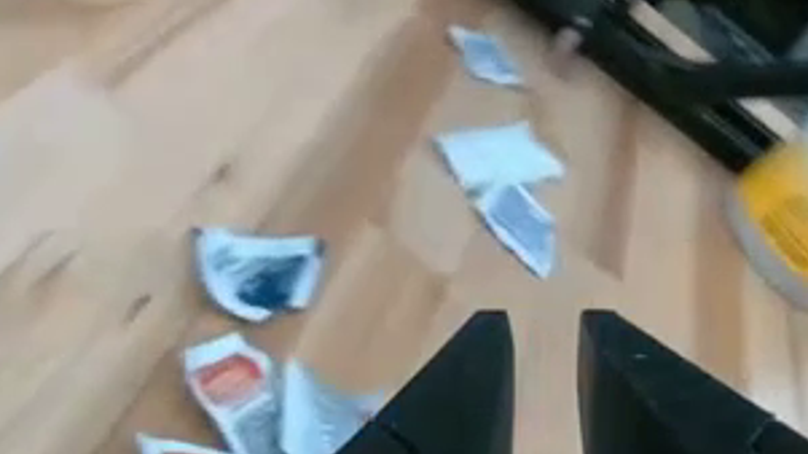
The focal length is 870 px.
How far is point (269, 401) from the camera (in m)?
0.282
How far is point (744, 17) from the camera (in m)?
2.241
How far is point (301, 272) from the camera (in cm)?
32.5
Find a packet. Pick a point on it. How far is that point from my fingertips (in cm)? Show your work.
Where the fingertips would meet: pixel (550, 356), depth ≈ 11.0 cm
Packet: pixel (229, 369), depth ≈ 28.2 cm
Forward = object depth - fingertip depth = 28.2 - 11.0 = 17.2 cm
Right of the fingertips ≈ -8.8 cm
Down from the fingertips ≈ 3.5 cm
Distance = √(forward² + right² + down²) = √(17.2² + (-8.8)² + 3.5²) = 19.6 cm
